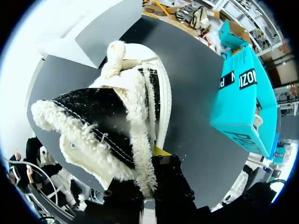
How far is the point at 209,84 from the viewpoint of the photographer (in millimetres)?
273

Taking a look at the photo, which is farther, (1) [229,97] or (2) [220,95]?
(2) [220,95]

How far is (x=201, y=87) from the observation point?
27.0cm

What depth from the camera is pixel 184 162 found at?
0.251 metres

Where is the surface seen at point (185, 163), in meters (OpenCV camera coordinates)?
(0.109, 0.159, 0.251)

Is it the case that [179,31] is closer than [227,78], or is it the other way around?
[227,78]

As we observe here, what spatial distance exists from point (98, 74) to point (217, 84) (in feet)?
1.273

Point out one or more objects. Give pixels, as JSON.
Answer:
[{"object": "fleece collar", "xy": [136, 140]}]

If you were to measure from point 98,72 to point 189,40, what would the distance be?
0.340 m

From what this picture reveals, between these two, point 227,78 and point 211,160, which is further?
point 211,160

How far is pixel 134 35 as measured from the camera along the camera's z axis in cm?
26.1

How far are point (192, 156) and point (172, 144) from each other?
0.080 m

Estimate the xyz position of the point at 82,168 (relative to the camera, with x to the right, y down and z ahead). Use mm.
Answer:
(-217, 189, 220)

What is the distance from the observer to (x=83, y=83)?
0.238 metres

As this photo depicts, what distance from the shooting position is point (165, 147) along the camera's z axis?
249 mm

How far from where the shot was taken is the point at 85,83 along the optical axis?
239 mm

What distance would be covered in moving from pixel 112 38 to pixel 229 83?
380 mm

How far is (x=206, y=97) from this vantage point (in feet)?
0.884
